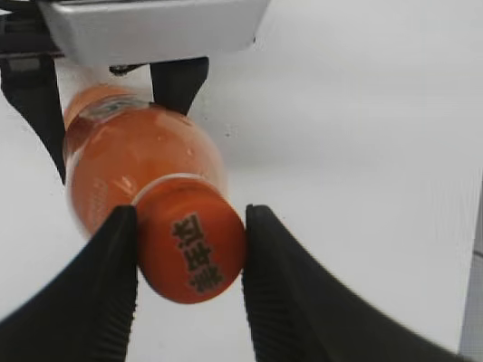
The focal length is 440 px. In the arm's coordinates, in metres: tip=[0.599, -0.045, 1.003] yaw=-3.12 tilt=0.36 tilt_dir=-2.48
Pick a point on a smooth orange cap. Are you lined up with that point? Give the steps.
Smooth orange cap: at (194, 253)
Spot straight below the gripper: (192, 243)
Offset right in the picture ≈ -0.003 m
Offset up in the picture ≈ 0.002 m
Picture right, in the arm's axes = (cos(yaw), sin(yaw)) = (cos(-3.12), sin(-3.12)) = (-1.000, -0.022)
Picture up, in the arm's axes = (-sin(yaw), cos(yaw)) = (0.022, -1.000)
Move = offset right · picture right + offset up · picture up = -0.003 · (-1.000, -0.022) + 0.002 · (0.022, -1.000) = (0.003, -0.002) m
Goal = tip + move = (0.599, -0.045) + (0.003, -0.002) = (0.602, -0.047) m
Length of the move = √(0.003² + (-0.002)²) = 0.004 m
Lined up (within 0.02 m)? 0.004 < 0.02, so yes
